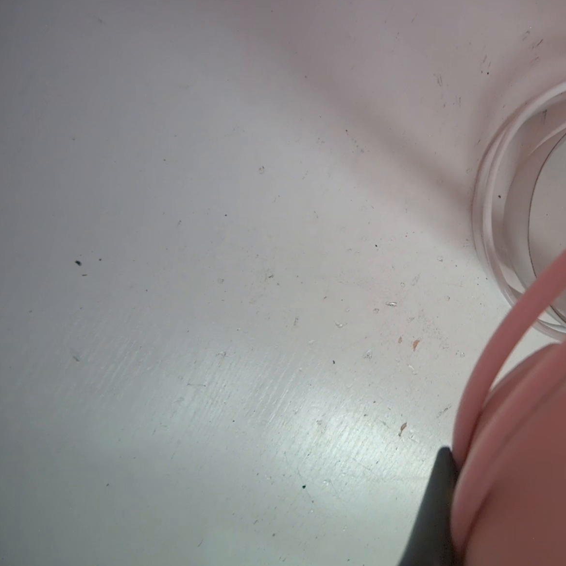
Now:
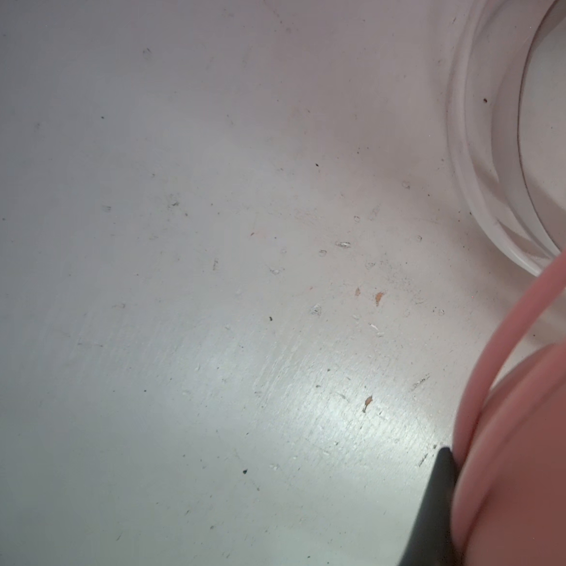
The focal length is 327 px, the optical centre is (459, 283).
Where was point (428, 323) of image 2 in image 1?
[452, 363]
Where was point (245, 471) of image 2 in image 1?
[304, 486]
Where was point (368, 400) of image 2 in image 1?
[403, 426]
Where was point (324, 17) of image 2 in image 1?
[388, 141]
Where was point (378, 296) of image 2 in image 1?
[415, 343]
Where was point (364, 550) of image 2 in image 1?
[393, 553]
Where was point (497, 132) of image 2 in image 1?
[508, 220]
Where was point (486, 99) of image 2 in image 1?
[500, 196]
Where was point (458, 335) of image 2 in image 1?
hidden
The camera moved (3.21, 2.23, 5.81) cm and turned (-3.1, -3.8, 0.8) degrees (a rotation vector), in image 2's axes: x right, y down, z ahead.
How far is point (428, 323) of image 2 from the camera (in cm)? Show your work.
Match in image 1: (452, 363)
Lens distortion: small
Without the rotation = (452, 363) rotated by (3.1, 3.8, -0.8) degrees = (475, 344)
Parallax in x = 475 - 428 = 47 px
Pixels from centre = 475 - 459 = 16 px
Depth = (focal length * move right - pixels from centre * move ahead) / parallax = (327 * 3.21 - 16 * 5.81) / 47 = (1049.67 - 92.96) / 47 = 956.71 / 47 = 20.4 cm
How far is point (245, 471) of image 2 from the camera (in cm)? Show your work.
Match in image 1: (304, 486)
Lens distortion: small, but non-square pixels can throw off triangulation
Estimated depth ≈ 19.4 cm
